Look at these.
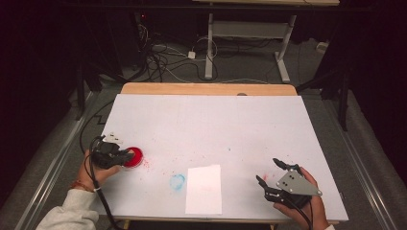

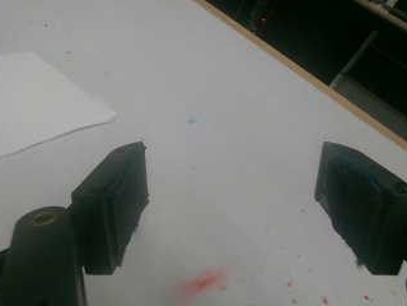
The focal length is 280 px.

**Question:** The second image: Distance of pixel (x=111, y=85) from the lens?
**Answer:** Roughly 26 centimetres

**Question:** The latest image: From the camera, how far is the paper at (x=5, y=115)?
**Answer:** Roughly 20 centimetres

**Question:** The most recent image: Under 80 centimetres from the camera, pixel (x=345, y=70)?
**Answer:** Nope

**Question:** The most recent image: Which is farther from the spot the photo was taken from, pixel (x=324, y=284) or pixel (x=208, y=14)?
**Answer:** Pixel (x=208, y=14)

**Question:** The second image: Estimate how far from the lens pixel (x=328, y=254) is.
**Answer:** Roughly 21 centimetres

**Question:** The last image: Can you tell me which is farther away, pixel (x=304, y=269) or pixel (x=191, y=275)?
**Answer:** Pixel (x=304, y=269)

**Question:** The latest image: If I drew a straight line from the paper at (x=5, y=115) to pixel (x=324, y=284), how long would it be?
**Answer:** Roughly 25 centimetres

